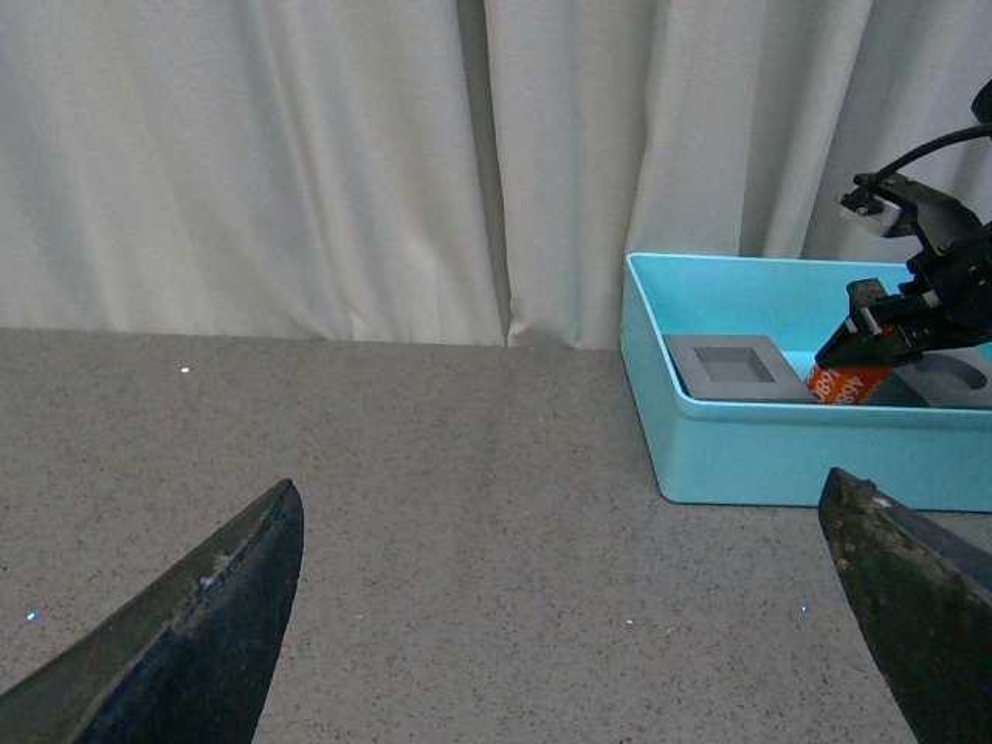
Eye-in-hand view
<question>Question for the scene: gripper goes 60 cm ahead in its facing direction — is the box seen at 718,450 still beyond it?</question>
<answer>No.</answer>
<question>how far r the fingers from the orange cylinder</question>
<answer>44.3 cm.</answer>
<question>Which side of the fingers is the box seen at 718,450 on, and how far over?</question>
<answer>14.4 cm right.</answer>
